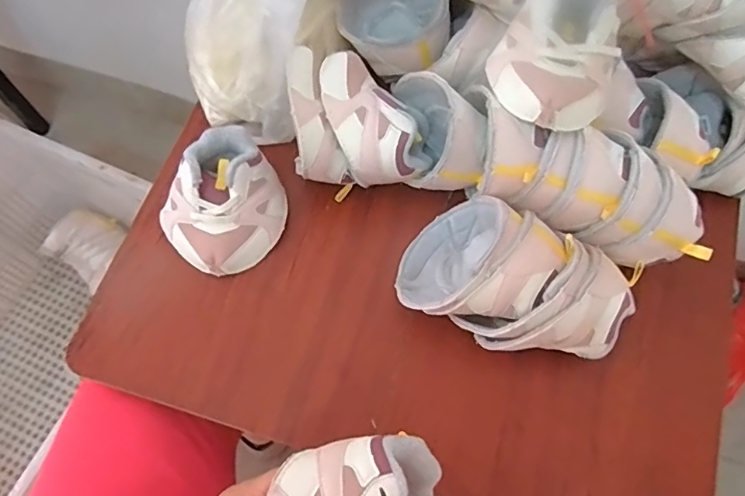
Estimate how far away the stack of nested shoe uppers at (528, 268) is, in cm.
46.9
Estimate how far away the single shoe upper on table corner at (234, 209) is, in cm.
50.7
